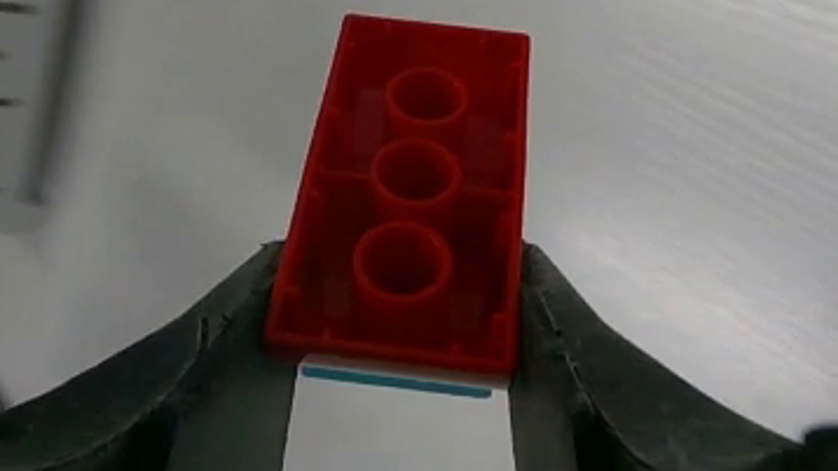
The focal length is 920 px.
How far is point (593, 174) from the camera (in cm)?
34.3
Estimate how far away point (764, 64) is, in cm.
30.1
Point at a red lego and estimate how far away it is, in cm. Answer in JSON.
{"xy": [403, 244], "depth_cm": 12.7}
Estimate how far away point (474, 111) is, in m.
0.149
